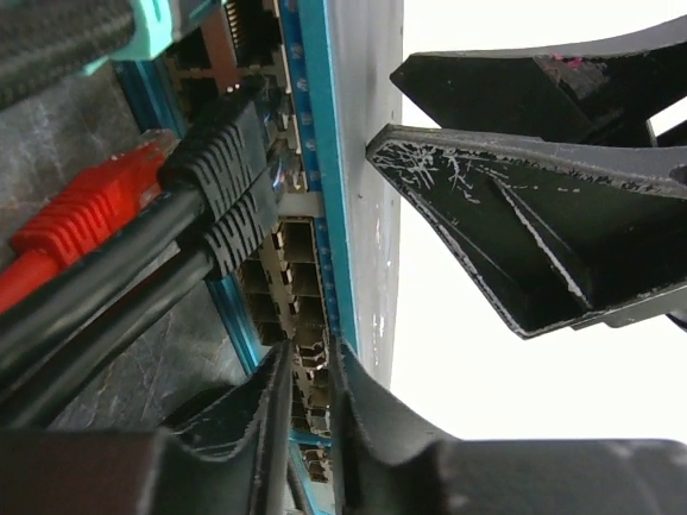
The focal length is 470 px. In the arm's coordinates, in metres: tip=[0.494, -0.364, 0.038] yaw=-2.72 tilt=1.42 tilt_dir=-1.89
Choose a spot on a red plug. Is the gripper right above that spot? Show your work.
Red plug: at (107, 195)
Spot straight below the gripper: (308, 345)
Error right in the image ≈ -0.077 m
Error up in the image ≈ 0.039 m
Image right, in the arm's axes = (cos(yaw), sin(yaw)) = (cos(-2.72), sin(-2.72)) = (-0.912, -0.409)
Image up, in the arm's axes = (-sin(yaw), cos(yaw)) = (0.409, -0.912)
Move = error right * image right + error up * image up = -0.077 * (-0.912, -0.409) + 0.039 * (0.409, -0.912) = (0.086, -0.004) m
Goal = tip + move = (0.494, -0.364) + (0.086, -0.004) = (0.580, -0.368) m
Length of the move = sqrt(0.086^2 + (-0.004)^2) = 0.086 m
Lined up (within 0.02 m)? 0.086 >= 0.02, so no
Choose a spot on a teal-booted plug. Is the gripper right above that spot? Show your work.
Teal-booted plug: at (165, 23)
Spot straight below the gripper: (308, 345)
Error right in the image ≈ -0.091 m
Error up in the image ≈ 0.057 m
Image right, in the arm's axes = (cos(yaw), sin(yaw)) = (cos(-2.72), sin(-2.72)) = (-0.912, -0.409)
Image up, in the arm's axes = (-sin(yaw), cos(yaw)) = (0.409, -0.912)
Move = error right * image right + error up * image up = -0.091 * (-0.912, -0.409) + 0.057 * (0.409, -0.912) = (0.106, -0.015) m
Goal = tip + move = (0.494, -0.364) + (0.106, -0.015) = (0.600, -0.379) m
Length of the move = sqrt(0.106^2 + (-0.015)^2) = 0.107 m
Lined up (within 0.02 m)? 0.107 >= 0.02, so no
